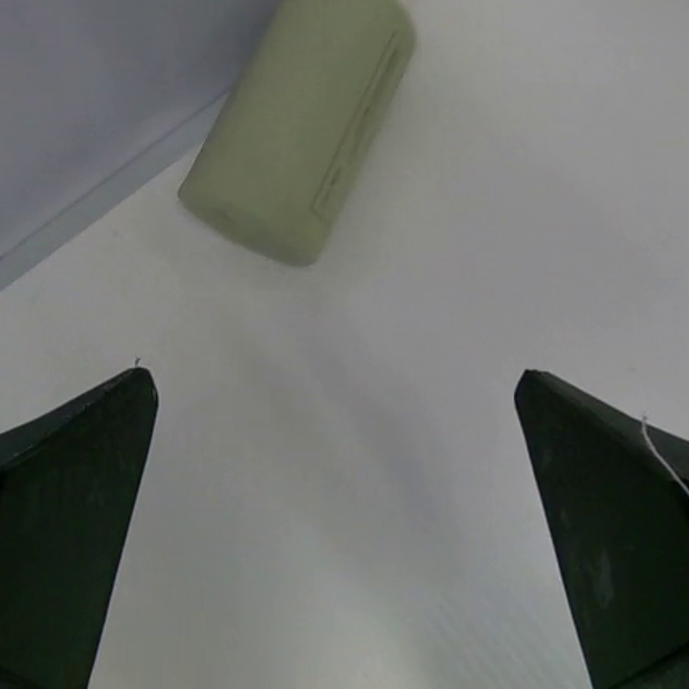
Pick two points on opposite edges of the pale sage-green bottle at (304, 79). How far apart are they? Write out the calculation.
Real size ~ 6.4 cm
Edges: (256, 54), (383, 122)
Size in the image = sqrt((383 - 256)**2 + (122 - 54)**2) = 144 px
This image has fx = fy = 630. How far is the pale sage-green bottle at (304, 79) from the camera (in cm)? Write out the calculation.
Distance from the camera = focal length * real size / size in the image = 630 * 6.4 / 144 = 28.0 cm
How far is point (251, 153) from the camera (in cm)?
25.5
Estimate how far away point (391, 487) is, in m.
0.281
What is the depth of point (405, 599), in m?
0.270
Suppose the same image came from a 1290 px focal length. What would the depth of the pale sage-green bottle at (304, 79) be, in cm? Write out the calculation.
Distance from the camera = focal length * real size / size in the image = 1290 * 6.4 / 144 = 57.3 cm
